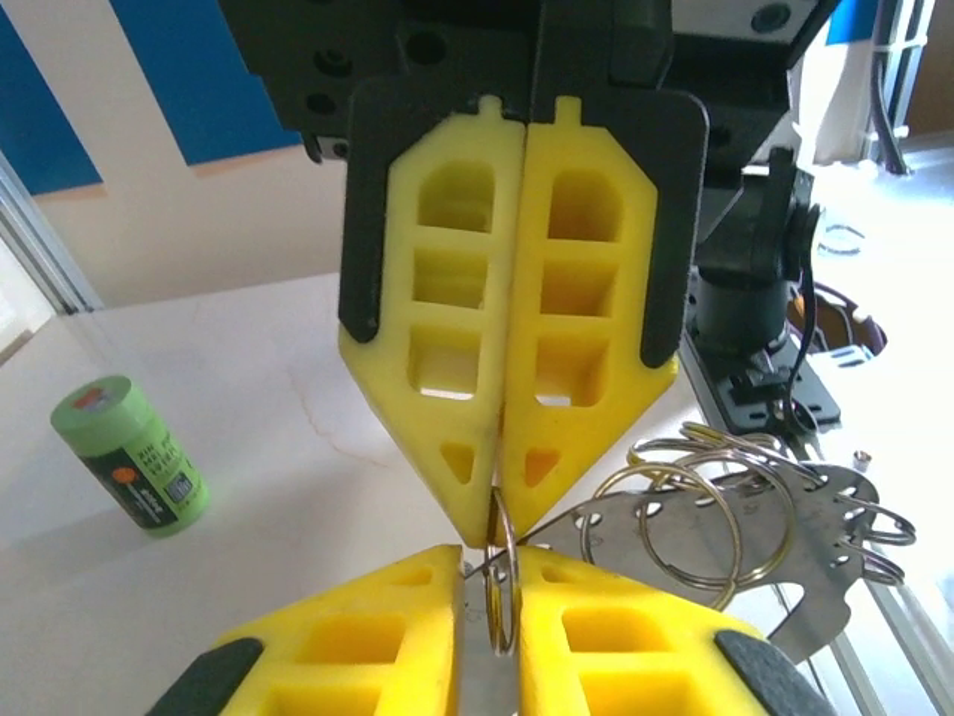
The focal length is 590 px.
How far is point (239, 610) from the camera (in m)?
0.34
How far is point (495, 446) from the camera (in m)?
0.09
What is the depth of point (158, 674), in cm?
32.2
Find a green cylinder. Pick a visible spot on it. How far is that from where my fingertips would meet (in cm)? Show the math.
Where the fingertips would meet: at (487, 575), depth ≈ 9.4 cm
Green cylinder: at (108, 421), depth ≈ 34.6 cm
Forward = object depth - fingertip depth = 34.6 - 9.4 = 25.2 cm
Right of the fingertips ≈ -22.2 cm
Down from the fingertips ≈ 0.3 cm
Total distance = √(forward² + right² + down²) = √(25.2² + (-22.2)² + 0.3²) = 33.6 cm
